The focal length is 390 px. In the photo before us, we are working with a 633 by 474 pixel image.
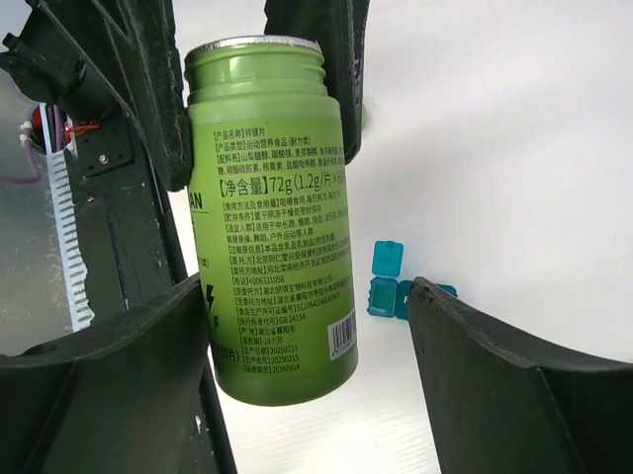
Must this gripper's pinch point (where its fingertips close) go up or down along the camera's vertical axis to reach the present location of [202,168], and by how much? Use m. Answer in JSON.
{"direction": "up", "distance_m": 0.036}

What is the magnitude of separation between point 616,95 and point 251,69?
1.652 ft

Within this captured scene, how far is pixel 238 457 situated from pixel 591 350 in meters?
0.366

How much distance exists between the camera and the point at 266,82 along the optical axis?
99mm

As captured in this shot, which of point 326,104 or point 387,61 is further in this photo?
point 387,61

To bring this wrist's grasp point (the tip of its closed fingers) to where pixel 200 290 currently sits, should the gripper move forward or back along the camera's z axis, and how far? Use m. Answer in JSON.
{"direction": "back", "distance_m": 0.022}

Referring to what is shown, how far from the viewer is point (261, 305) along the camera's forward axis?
0.105 metres

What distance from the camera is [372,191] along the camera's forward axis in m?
0.441

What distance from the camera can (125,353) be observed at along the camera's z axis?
0.262 feet

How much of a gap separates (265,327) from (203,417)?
35.4 cm

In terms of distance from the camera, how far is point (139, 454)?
0.088 metres

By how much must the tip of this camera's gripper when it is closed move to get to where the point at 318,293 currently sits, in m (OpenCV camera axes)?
(0.003, -0.002, -0.041)

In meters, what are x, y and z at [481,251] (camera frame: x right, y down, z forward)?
(0.174, 0.016, 0.410)

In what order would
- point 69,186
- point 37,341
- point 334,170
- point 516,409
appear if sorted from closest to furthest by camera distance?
1. point 516,409
2. point 334,170
3. point 37,341
4. point 69,186

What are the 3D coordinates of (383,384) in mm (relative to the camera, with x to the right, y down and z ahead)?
(66, 150, 389)

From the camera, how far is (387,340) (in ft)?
1.311

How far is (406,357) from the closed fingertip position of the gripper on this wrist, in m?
0.282

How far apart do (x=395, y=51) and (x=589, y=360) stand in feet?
1.594

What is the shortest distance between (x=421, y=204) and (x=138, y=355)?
38.3 cm

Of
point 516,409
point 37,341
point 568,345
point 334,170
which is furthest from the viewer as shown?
point 37,341

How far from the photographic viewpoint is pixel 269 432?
0.391m

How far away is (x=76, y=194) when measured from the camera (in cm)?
48.3

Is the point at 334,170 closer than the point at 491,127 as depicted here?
Yes

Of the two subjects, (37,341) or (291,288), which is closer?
(291,288)

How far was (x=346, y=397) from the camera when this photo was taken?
0.391 m

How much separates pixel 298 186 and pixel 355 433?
352mm

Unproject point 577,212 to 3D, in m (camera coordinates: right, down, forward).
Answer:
(0.276, -0.025, 0.408)
